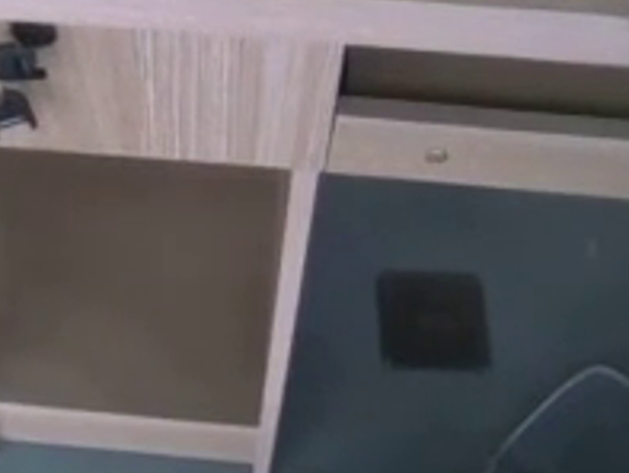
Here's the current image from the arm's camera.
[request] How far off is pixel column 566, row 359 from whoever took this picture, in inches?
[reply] That's 46.6 inches.
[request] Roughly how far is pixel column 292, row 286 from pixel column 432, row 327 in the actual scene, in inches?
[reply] Just about 19.0 inches.
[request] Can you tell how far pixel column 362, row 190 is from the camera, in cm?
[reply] Its depth is about 127.6 centimeters.
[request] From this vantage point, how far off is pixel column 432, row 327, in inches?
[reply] I'd estimate 46.8 inches.
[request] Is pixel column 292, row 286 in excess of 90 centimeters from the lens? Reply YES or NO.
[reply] NO
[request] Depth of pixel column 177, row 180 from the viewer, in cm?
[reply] 109.7 centimeters, roughly.
